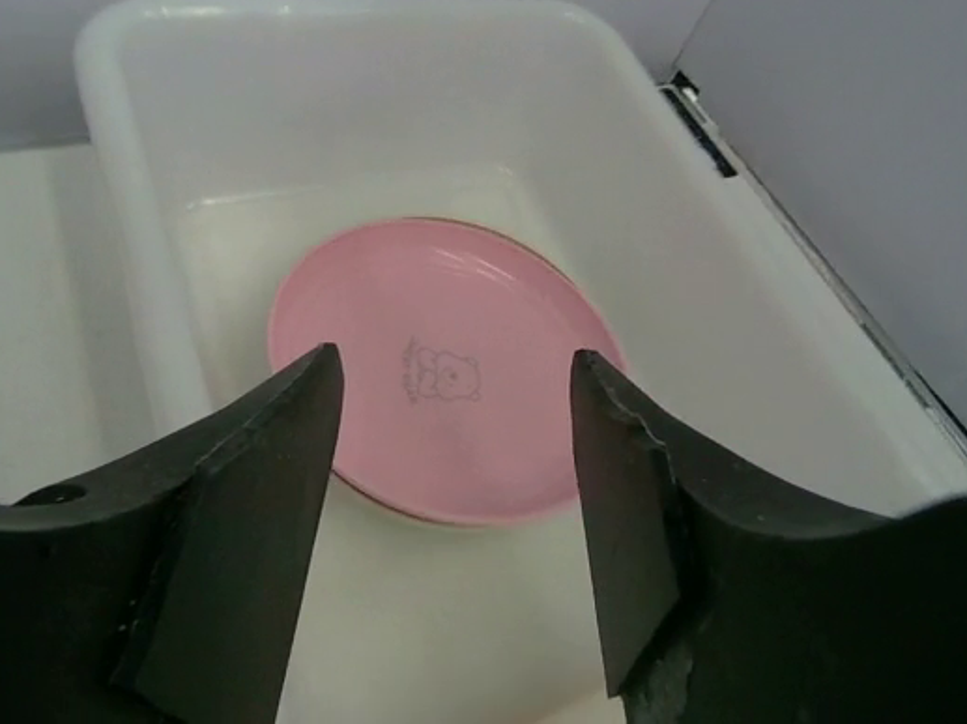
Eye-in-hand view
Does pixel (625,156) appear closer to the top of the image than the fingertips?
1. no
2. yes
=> 2
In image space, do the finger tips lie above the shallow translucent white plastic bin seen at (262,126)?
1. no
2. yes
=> 1
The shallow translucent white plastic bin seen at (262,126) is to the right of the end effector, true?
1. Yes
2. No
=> 2
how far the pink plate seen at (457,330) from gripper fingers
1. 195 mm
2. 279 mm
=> 2
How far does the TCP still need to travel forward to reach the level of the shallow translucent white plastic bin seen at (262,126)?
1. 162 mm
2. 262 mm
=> 2
